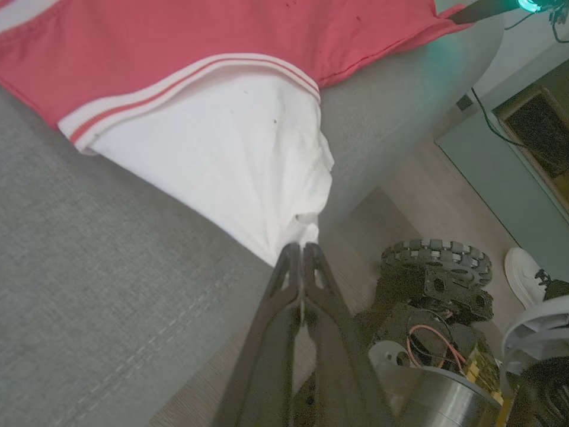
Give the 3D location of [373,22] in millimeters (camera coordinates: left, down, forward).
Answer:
(-81, -175, 265)

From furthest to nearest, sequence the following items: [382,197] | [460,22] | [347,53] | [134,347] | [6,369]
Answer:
1. [382,197]
2. [460,22]
3. [347,53]
4. [134,347]
5. [6,369]

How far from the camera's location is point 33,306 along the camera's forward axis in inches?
5.23

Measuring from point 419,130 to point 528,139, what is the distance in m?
0.624

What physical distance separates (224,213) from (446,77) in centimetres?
38.6

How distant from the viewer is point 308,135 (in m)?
0.146

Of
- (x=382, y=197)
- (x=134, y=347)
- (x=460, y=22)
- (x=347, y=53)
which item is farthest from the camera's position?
(x=382, y=197)

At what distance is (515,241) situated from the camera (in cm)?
87.2

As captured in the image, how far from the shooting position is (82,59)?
5.88 inches

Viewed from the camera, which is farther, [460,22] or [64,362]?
[460,22]

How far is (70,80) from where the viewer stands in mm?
144

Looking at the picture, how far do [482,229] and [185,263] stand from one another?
0.911m

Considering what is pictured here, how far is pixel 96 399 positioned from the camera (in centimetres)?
14.3

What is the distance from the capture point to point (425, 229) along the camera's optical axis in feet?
2.383

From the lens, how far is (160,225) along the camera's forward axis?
16.6 cm

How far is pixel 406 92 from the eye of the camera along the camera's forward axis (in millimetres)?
315

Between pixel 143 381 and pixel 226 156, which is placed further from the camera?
pixel 143 381

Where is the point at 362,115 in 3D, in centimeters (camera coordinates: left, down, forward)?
(-7.3, -9.1, 27.0)

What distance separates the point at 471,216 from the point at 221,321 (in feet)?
2.814

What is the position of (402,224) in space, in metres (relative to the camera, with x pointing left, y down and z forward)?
(-0.288, 0.027, 0.694)

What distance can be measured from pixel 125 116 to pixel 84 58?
45 mm

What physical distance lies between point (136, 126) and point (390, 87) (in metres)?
0.256

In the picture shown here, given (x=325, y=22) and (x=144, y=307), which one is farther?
(x=325, y=22)
